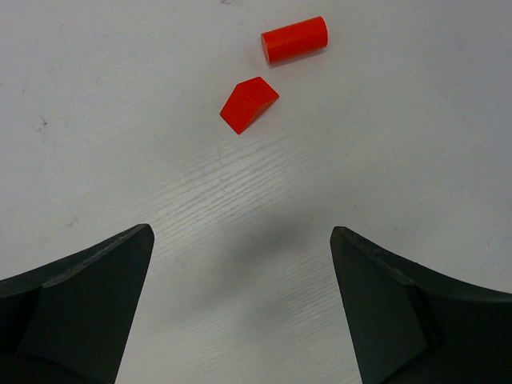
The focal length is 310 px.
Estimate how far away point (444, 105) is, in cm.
26.1
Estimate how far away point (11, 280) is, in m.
0.082
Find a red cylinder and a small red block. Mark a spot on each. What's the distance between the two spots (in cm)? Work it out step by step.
Red cylinder: at (306, 36), depth ≈ 24.5 cm
Small red block: at (253, 95), depth ≈ 24.3 cm
Offset in the image plane ≈ 6.4 cm
Depth offset = 24.5 - 24.3 = 0.2 cm
Distance = √(offset in the image plane² + depth offset²) = √(6.4² + 0.2²) = 6.4 cm
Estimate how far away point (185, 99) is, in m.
0.265
